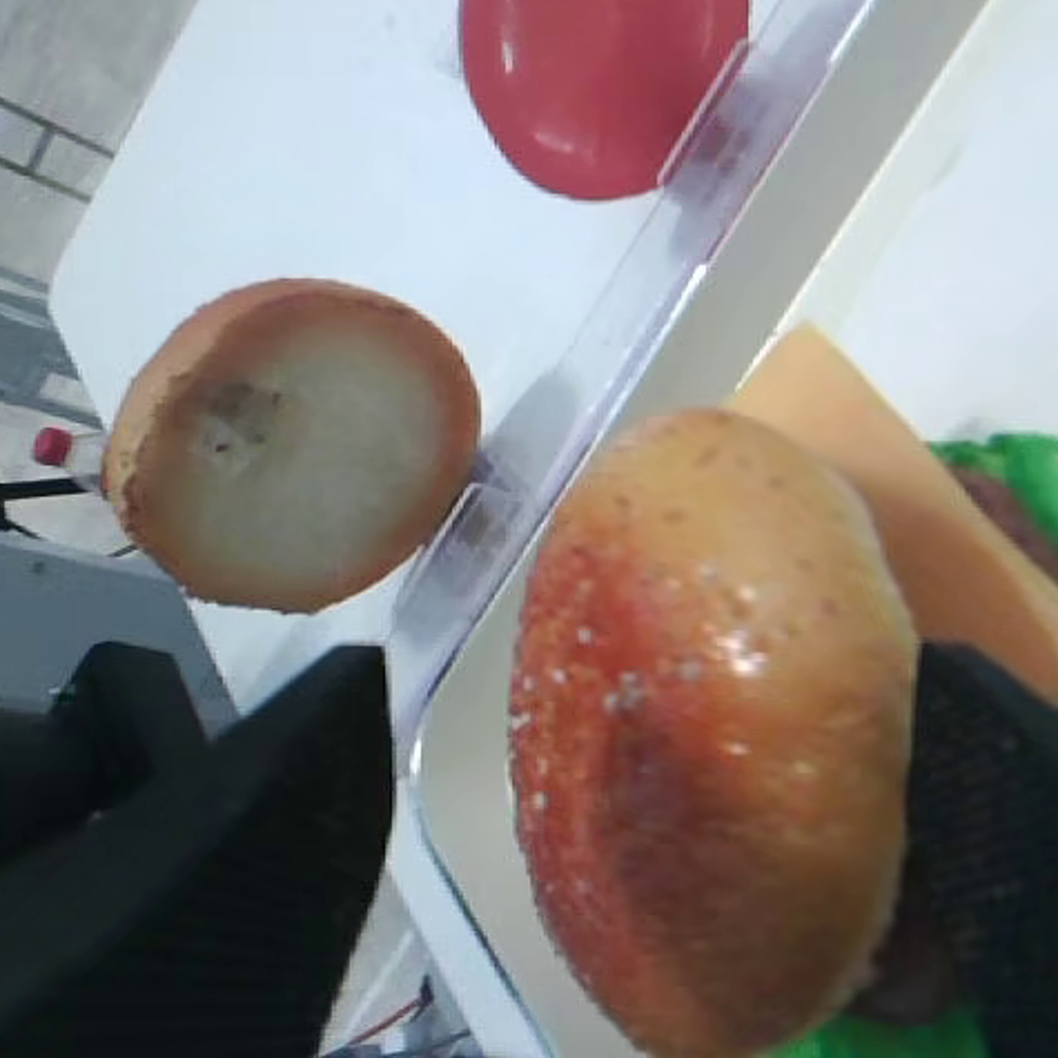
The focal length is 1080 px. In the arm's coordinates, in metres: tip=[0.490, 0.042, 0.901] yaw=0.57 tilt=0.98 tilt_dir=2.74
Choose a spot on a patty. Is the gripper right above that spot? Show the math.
Patty: pixel (916, 978)
Spot straight below the gripper: (671, 717)
Error right in the picture ≈ -0.005 m (measured in the arm's xy plane; from this camera angle, the point appears right of the landing spot)
Error up in the picture ≈ -0.030 m
Picture right, in the arm's axes = (cos(yaw), sin(yaw)) = (cos(0.57), sin(0.57)) = (0.842, 0.540)
Picture up, in the arm's axes = (-sin(yaw), cos(yaw)) = (-0.540, 0.842)
Move = error right × picture right + error up × picture up = -0.005 × (0.842, 0.540) + (-0.030) × (-0.540, 0.842) = (0.012, -0.028) m
New position = tip + move = (0.490, 0.042) + (0.012, -0.028) = (0.502, 0.014) m
Length of the move = √(0.012² + (-0.028)²) = 0.030 m
Lined up (within 0.02 m)? 0.030 ≥ 0.02, so no
